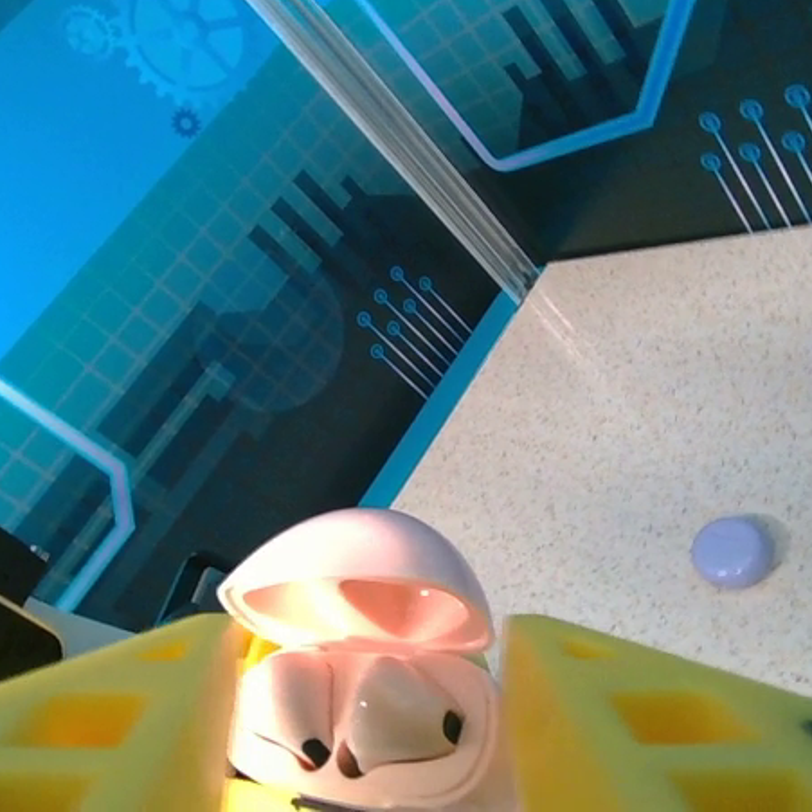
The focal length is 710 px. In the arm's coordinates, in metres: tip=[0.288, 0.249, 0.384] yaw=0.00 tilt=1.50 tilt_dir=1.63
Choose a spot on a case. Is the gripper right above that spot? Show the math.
Case: pixel (359, 740)
Spot straight below the gripper: below the picture
Offset right in the picture: about -0.018 m
Offset up in the picture: about 0.003 m
Picture right, in the arm's axes = (cos(yaw), sin(yaw)) = (cos(0.00), sin(0.00)) = (1.000, 0.000)
Picture up, in the arm's axes = (-sin(yaw), cos(yaw)) = (0.000, 1.000)
Move = offset right * picture right + offset up * picture up = -0.018 * (1.000, 0.000) + 0.003 * (0.000, 1.000) = (-0.018, 0.003) m
Goal = tip + move = (0.288, 0.249) + (-0.018, 0.003) = (0.270, 0.252) m
Length of the move = sqrt((-0.018)^2 + 0.003^2) = 0.018 m
Lined up (within 0.02 m)? 0.018 < 0.02, so yes
